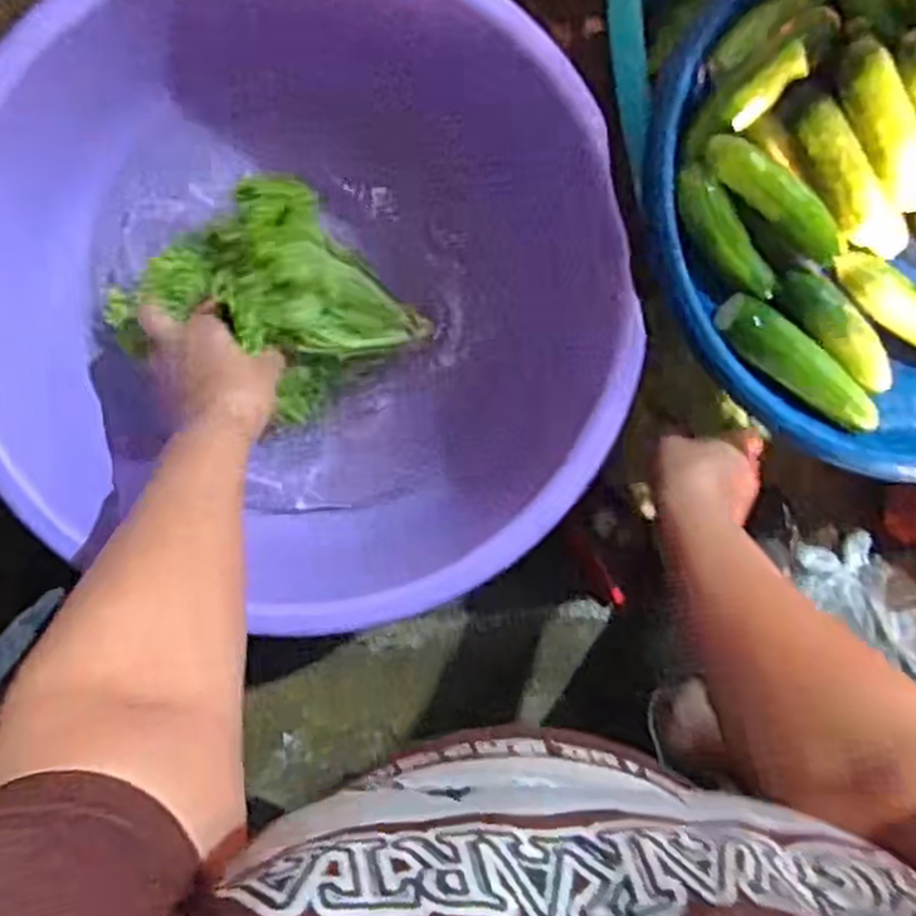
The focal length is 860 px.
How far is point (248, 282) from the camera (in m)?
0.555
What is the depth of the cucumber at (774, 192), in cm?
55.4
